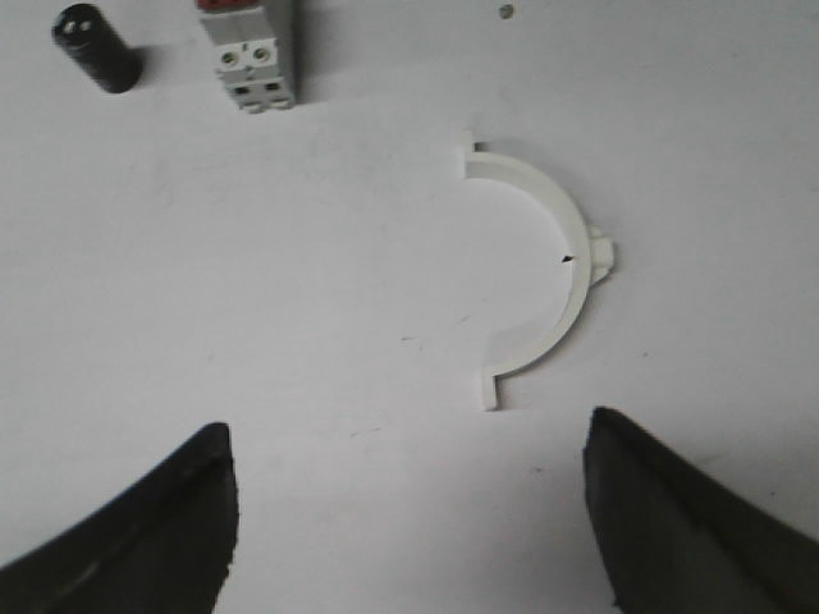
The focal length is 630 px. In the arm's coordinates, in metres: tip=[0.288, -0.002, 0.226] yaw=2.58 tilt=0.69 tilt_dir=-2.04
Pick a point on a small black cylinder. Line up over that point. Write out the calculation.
Small black cylinder: at (86, 37)
Going straight down, the gripper lands at: (453, 489)
Gap right in the picture ≈ -0.191 m
Gap up in the picture ≈ 0.244 m
Picture right, in the arm's axes = (cos(yaw), sin(yaw)) = (cos(2.58), sin(2.58)) = (-0.846, 0.533)
Picture up, in the arm's axes = (-sin(yaw), cos(yaw)) = (-0.533, -0.846)
Move = gap right × picture right + gap up × picture up = -0.191 × (-0.846, 0.533) + 0.244 × (-0.533, -0.846) = (0.032, -0.308) m
Target = tip + move = (0.288, -0.002) + (0.032, -0.308) = (0.320, -0.310) m
Length of the move = √(0.032² + (-0.308)²) = 0.310 m
Already lined up (within 0.02 m)? 0.310 ≥ 0.02, so no
